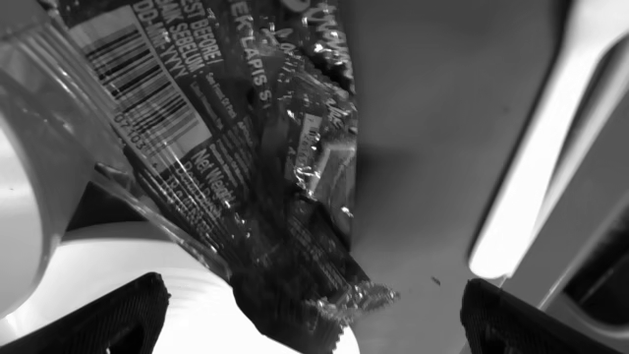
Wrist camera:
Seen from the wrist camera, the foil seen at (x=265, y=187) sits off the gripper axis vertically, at 0.029 m up.
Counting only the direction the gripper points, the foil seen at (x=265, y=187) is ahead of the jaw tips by 0.012 m.
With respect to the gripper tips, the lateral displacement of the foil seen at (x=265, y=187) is 0.014 m left.
